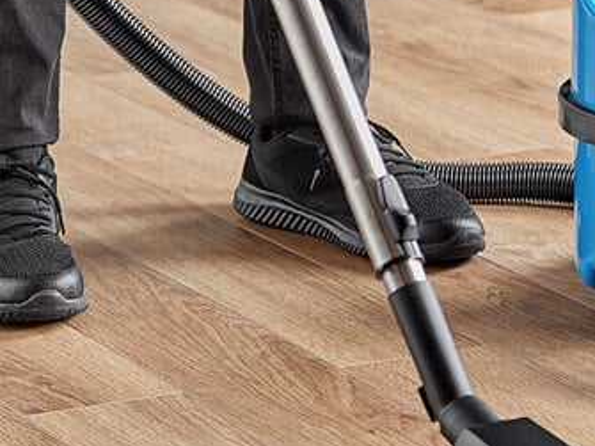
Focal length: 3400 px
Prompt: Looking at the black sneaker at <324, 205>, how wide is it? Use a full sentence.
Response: In reality, the black sneaker at <324, 205> is 0.1 m wide.

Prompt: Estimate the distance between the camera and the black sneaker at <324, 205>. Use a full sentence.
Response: The distance from the camera to the black sneaker at <324, 205> is 3.2 m.

